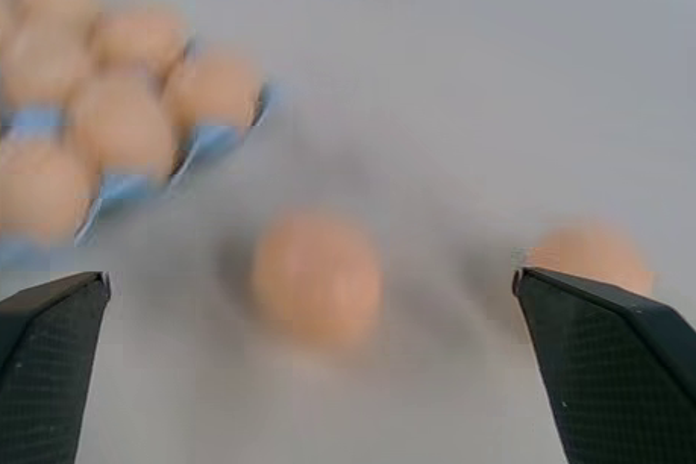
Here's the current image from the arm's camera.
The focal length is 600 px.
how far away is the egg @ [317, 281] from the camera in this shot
Roughly 17.9 cm from the viewpoint.
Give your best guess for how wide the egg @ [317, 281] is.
Just about 4.1 cm.
